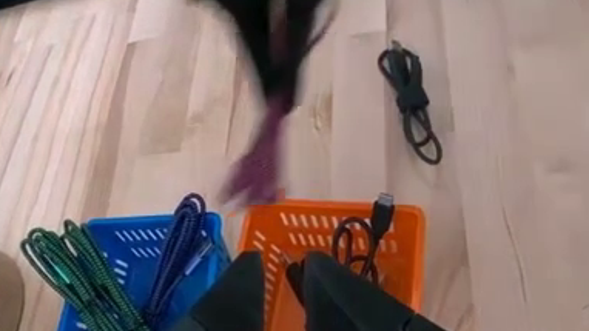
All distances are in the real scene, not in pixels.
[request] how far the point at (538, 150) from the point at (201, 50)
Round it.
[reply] ~32 centimeters
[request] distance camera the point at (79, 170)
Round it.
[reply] 47 centimeters or so.
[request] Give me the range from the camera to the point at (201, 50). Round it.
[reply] 51 centimeters, roughly.
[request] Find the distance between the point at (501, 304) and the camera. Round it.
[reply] 32 centimeters, roughly.
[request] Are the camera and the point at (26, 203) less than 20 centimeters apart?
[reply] no
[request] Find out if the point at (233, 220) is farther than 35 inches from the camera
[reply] no
